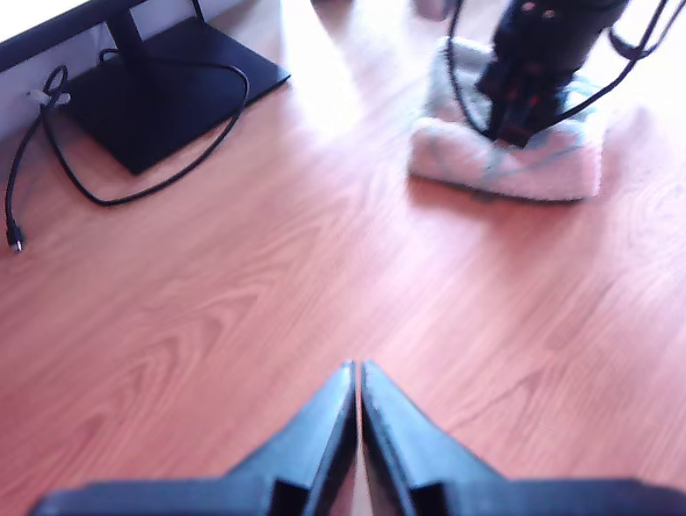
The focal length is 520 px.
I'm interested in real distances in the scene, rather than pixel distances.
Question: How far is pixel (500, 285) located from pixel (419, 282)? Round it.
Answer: 5 cm

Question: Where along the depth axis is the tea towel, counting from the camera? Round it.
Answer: 37 cm

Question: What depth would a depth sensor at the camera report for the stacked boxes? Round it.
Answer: stacked boxes not visible

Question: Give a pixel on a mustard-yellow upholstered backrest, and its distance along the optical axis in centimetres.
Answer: no mustard-yellow upholstered backrest visible

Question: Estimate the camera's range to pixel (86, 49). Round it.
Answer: 53 cm

